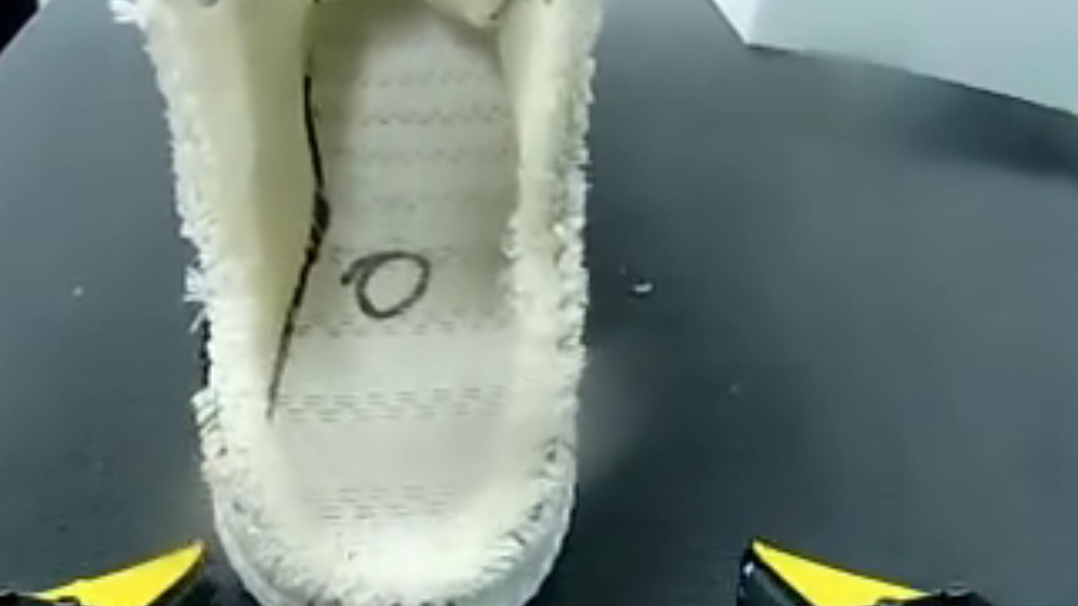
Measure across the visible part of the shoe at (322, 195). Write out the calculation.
Physical size ~ 7.5 cm
Edges: (182, 217), (582, 155)
Apparent size = sqrt((582 - 182)**2 + (217 - 155)**2) = 405 px
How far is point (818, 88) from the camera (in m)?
0.301
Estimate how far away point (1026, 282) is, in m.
0.227
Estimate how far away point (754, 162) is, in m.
0.253
